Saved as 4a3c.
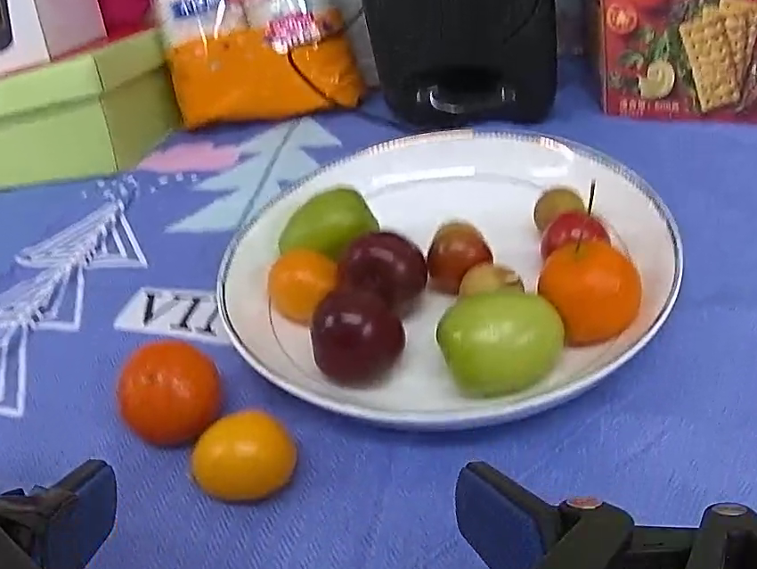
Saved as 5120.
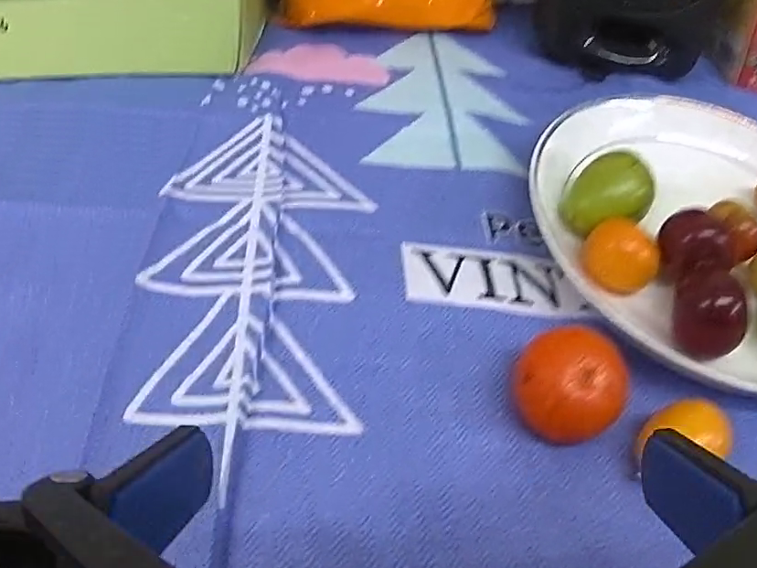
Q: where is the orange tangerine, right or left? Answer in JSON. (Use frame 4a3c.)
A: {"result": "left"}
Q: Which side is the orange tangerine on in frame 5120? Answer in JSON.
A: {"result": "right"}
